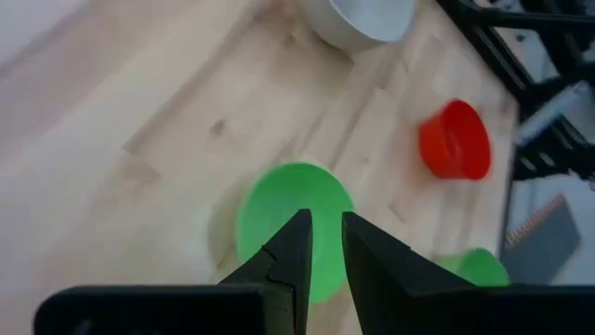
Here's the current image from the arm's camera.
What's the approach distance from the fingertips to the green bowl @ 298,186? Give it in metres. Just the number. 0.183
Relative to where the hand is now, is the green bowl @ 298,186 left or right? left
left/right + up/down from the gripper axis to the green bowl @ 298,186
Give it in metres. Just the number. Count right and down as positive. (-0.012, 0.063)
